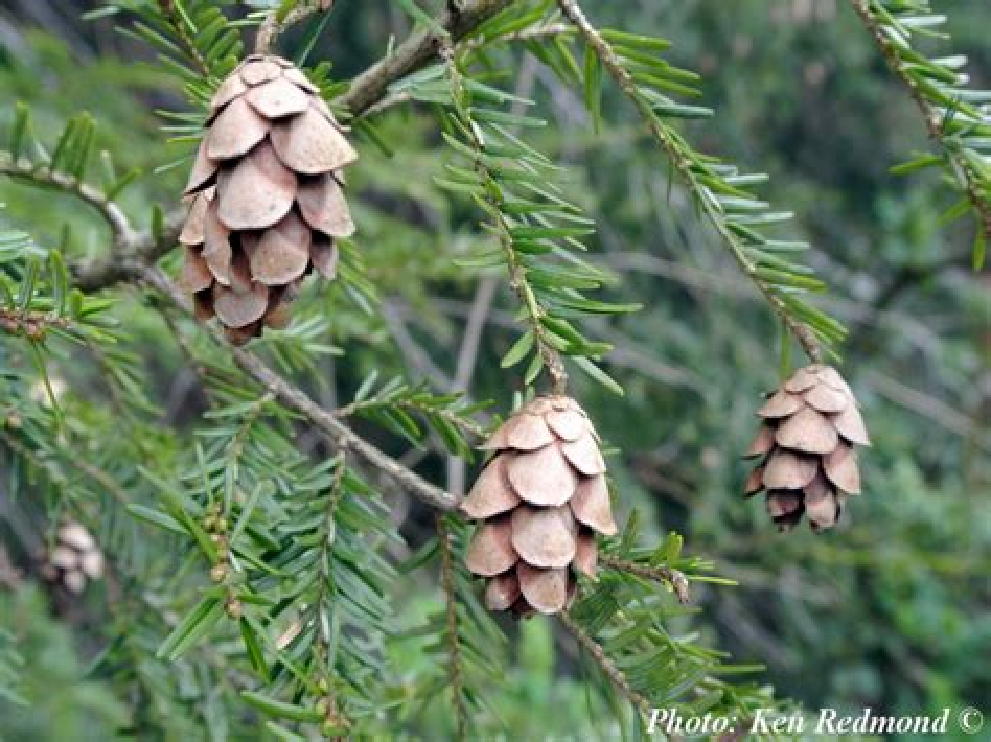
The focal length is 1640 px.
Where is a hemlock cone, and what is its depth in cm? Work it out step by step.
Pixel: (264, 197)
Edges: (239, 341), (287, 61)
Span in the image = sqrt((287 - 239)**2 + (341 - 61)**2) = 284 px
True span ~ 2.4 cm
Distance from the camera = focal length * true span / span in the image = 1640 * 2.4 / 284 = 13.9 cm
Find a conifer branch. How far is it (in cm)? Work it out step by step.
Pixel: (504, 235)
Edges: (442, 51), (559, 393)
Span in the image = sqrt((559 - 442)**2 + (393 - 51)**2) = 361 px
True span ~ 3.3 cm
Distance from the camera = focal length * true span / span in the image = 1640 * 3.3 / 361 = 15.0 cm
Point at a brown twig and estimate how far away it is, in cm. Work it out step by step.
Pixel: (312, 408)
Edges: (141, 274), (454, 508)
Span in the image = sqrt((454 - 141)**2 + (508 - 274)**2) = 391 px
True span ~ 4.0 cm
Distance from the camera = focal length * true span / span in the image = 1640 * 4.0 / 391 = 16.8 cm
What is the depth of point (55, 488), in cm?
19.1
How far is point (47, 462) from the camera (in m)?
0.19
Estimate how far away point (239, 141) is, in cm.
13.6
